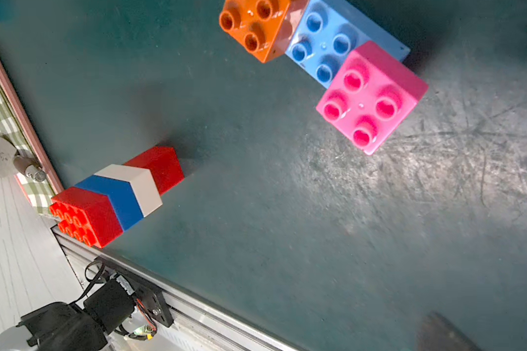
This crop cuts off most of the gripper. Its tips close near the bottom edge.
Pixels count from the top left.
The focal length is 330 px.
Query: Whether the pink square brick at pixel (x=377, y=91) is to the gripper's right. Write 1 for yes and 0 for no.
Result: 1
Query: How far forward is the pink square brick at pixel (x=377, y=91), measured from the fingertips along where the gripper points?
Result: 6.8 cm.
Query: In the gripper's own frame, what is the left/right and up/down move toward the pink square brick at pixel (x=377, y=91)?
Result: 5.2 cm to the right, then 4.8 cm up.
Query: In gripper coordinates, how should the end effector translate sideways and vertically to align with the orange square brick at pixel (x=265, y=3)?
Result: 0.8 cm to the right, then 7.7 cm up.
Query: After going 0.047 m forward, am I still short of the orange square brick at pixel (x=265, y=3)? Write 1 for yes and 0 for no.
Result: 1
